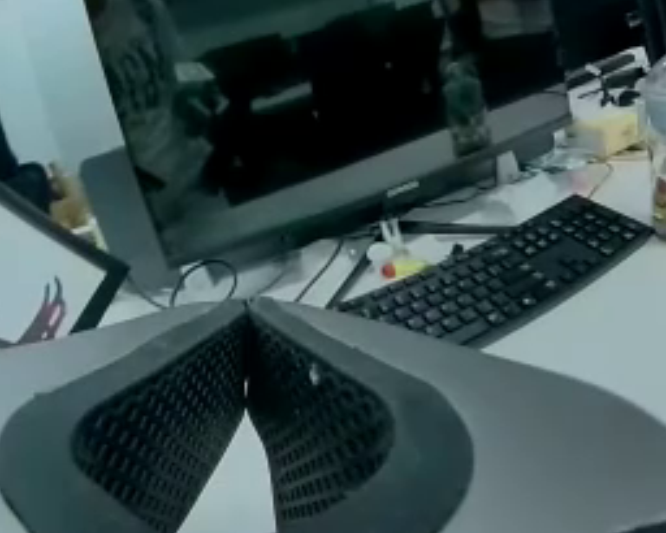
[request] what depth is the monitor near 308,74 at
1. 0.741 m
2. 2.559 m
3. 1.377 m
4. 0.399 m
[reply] 4
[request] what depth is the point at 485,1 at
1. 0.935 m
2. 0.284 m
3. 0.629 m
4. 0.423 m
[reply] 4
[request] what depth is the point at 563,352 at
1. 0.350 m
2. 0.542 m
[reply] 1
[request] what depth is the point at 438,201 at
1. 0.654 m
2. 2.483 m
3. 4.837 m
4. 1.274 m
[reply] 1
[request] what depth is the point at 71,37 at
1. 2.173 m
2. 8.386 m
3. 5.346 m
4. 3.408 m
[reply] 1
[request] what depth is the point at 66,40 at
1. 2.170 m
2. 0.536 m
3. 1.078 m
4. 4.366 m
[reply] 1
